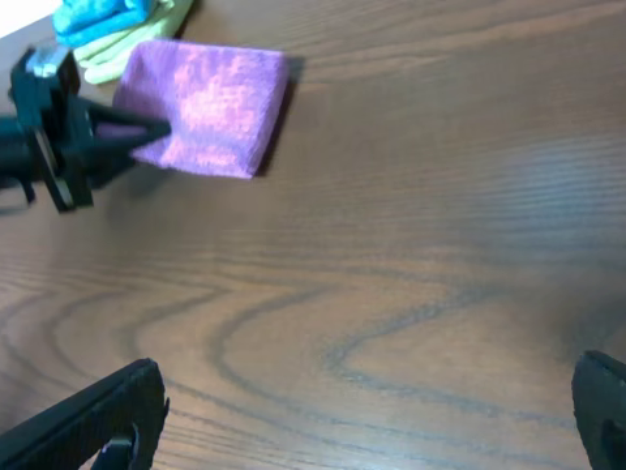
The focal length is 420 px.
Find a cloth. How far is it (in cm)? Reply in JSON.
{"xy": [210, 86], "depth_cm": 36.0}
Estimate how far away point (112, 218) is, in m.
0.419
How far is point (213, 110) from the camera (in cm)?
35.5
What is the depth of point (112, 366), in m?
0.337
